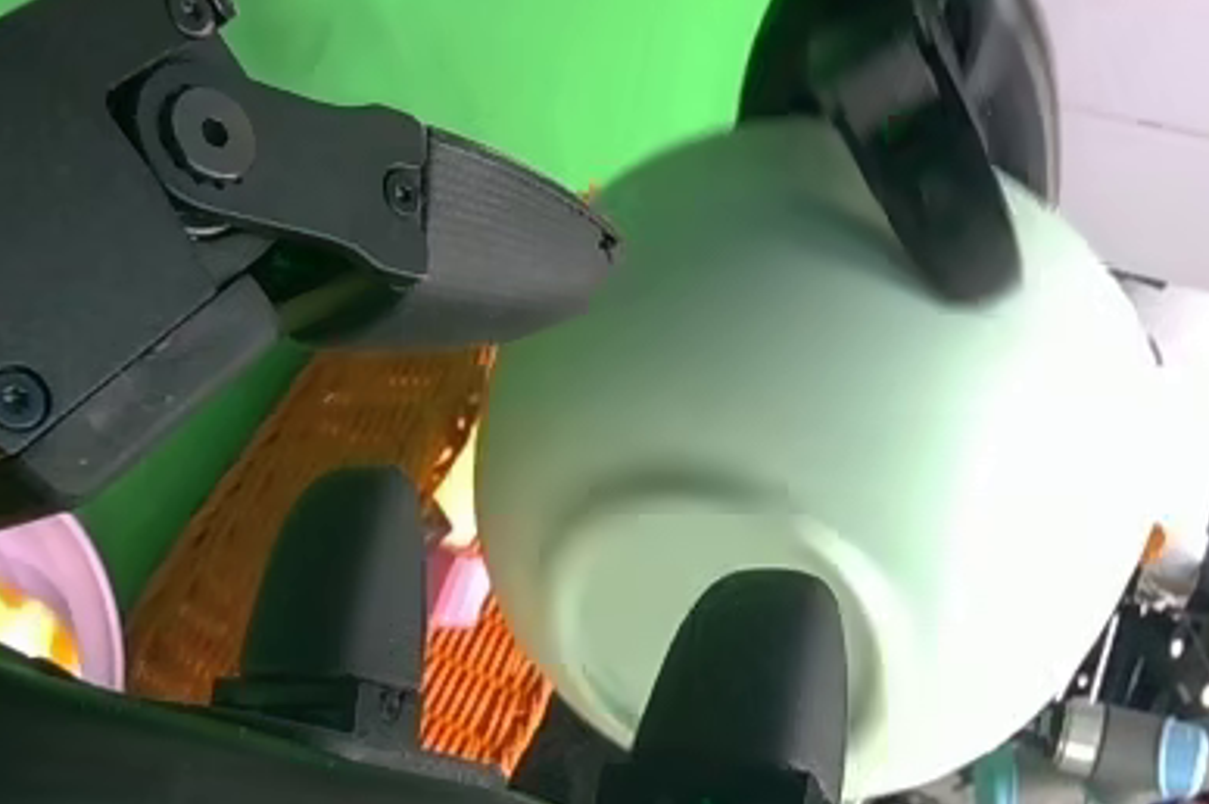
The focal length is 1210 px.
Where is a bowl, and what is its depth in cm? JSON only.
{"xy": [839, 487], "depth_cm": 27.4}
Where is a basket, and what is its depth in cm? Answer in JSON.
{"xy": [316, 422], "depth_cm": 46.3}
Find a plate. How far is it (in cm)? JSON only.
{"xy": [66, 565], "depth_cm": 36.0}
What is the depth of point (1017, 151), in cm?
32.5
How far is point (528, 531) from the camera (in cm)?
31.5
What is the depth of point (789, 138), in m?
0.310
